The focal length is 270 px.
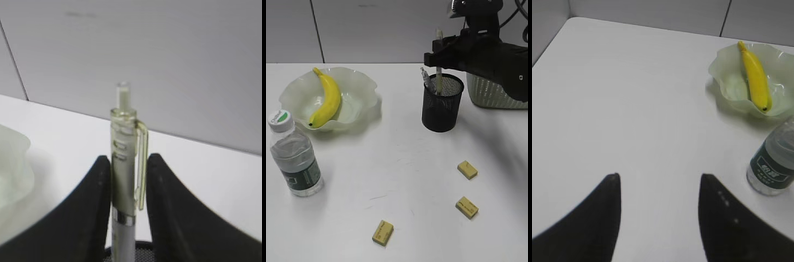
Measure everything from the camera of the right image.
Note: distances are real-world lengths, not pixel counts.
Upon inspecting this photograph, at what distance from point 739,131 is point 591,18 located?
47.3cm

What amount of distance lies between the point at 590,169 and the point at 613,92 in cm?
17.3

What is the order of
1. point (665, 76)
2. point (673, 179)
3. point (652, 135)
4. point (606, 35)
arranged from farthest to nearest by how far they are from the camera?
point (606, 35), point (665, 76), point (652, 135), point (673, 179)

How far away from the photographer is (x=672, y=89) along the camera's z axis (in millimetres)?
532

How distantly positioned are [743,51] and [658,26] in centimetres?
23.9

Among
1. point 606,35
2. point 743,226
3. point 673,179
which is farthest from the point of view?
point 606,35

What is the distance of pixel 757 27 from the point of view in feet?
2.180

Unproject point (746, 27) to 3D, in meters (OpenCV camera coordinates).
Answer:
(0.206, -0.256, 0.668)

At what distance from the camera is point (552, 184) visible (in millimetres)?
373

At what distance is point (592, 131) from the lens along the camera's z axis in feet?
1.447

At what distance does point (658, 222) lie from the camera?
0.357 meters

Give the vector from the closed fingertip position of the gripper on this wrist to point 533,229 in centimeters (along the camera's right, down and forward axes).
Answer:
(-15.8, 9.0, 21.0)

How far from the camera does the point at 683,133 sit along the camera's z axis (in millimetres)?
462

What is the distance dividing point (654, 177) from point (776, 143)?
0.172m

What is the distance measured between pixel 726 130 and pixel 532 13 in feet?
1.394

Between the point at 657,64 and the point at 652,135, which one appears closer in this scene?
the point at 652,135

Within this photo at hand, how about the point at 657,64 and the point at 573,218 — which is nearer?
the point at 573,218

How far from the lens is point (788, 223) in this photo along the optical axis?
38.0 centimetres

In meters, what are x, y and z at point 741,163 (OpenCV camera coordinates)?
(0.124, 0.051, 0.436)

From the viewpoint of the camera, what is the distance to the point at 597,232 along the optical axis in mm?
80

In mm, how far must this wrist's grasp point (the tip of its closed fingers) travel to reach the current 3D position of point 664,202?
264

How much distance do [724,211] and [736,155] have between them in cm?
37.2

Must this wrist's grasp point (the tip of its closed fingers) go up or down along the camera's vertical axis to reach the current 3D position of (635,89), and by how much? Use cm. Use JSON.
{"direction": "up", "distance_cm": 11.1}

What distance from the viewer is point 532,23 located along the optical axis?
505 mm

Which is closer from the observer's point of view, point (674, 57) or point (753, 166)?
point (753, 166)

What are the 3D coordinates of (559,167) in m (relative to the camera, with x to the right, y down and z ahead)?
(-0.152, 0.053, 0.391)

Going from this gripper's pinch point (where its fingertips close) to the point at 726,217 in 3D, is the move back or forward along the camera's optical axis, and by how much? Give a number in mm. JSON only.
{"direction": "back", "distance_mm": 37}
